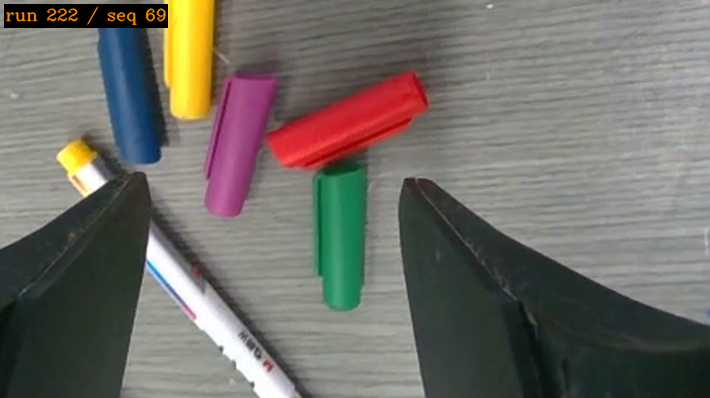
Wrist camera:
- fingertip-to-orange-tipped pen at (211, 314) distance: 0.076 metres
